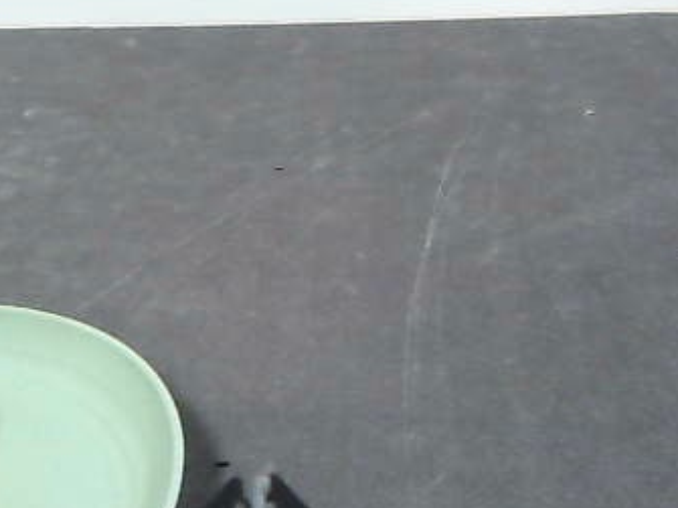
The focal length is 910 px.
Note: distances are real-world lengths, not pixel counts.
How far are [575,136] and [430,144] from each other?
0.276 ft

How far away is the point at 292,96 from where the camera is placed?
614mm

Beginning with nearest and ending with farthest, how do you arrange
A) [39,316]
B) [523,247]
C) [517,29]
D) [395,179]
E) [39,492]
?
[39,492], [39,316], [523,247], [395,179], [517,29]

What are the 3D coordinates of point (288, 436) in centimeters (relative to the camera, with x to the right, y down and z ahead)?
(-1.8, 6.5, 32.0)

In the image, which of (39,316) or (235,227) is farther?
(235,227)

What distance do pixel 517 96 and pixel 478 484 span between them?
0.361 metres

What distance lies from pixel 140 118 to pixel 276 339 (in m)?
0.265

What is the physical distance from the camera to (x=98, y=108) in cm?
59.8

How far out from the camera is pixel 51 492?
0.287 meters

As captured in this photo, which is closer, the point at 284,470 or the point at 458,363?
the point at 284,470

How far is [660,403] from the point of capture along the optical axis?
33.7 centimetres

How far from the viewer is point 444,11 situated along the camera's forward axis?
75.7 cm

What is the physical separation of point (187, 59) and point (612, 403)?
0.448 m

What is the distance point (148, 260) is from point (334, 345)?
0.364ft

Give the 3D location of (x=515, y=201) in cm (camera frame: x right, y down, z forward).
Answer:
(8.9, -2.6, 47.7)

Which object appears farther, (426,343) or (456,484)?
(426,343)

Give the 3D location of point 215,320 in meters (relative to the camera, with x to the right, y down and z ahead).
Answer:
(-0.052, 0.028, 0.383)

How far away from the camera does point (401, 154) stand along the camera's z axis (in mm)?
529

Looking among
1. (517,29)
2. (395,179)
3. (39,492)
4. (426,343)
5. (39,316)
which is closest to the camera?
(39,492)

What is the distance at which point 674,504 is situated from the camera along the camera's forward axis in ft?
0.963

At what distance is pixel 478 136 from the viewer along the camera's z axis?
552 mm

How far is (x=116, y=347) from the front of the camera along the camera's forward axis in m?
0.320

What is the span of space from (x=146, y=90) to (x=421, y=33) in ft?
0.744
